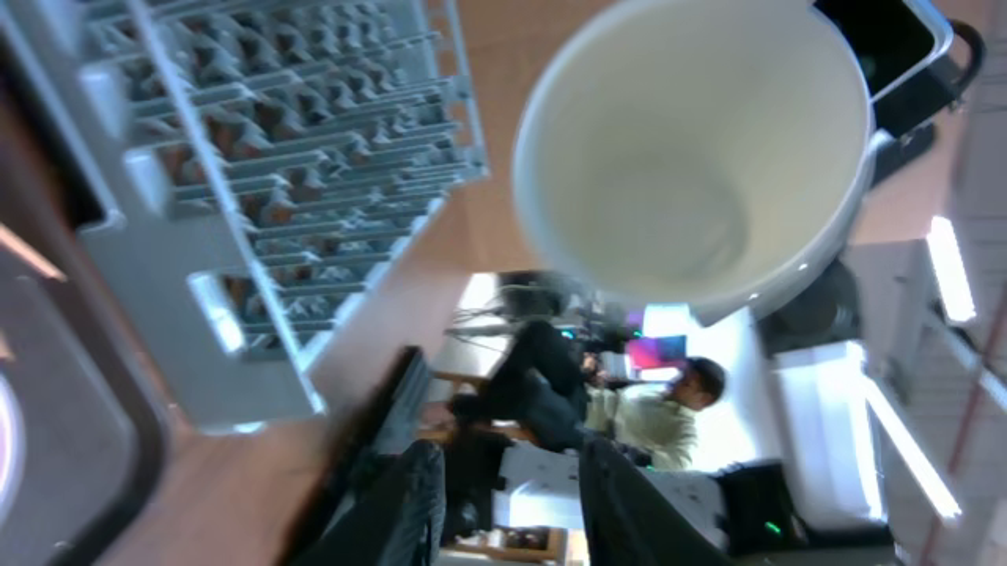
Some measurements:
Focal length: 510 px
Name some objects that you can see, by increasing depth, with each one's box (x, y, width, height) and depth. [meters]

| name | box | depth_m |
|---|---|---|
| dark brown tray | [0, 74, 167, 490] | 0.277 |
| gray dish rack | [0, 0, 488, 434] | 0.377 |

